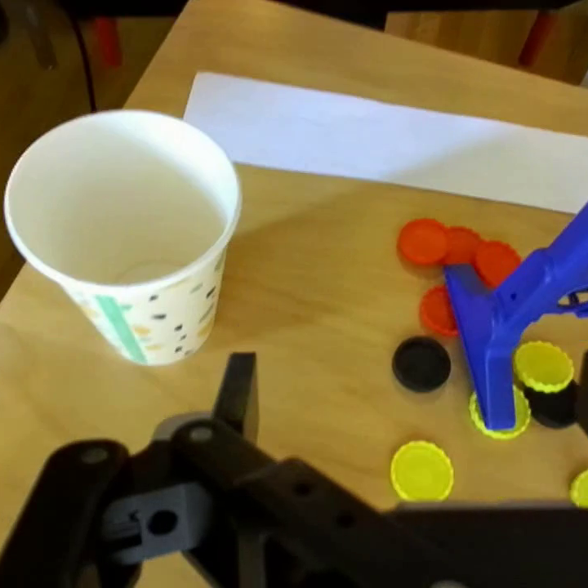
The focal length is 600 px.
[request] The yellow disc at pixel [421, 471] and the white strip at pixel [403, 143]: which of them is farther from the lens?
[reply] the white strip
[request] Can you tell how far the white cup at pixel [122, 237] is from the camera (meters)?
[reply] 0.295 meters
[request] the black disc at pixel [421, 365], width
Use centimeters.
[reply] 3.2 centimeters
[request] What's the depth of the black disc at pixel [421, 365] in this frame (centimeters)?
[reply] 32.1 centimeters
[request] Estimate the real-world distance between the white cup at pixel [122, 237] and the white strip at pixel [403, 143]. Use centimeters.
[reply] 20.3 centimeters
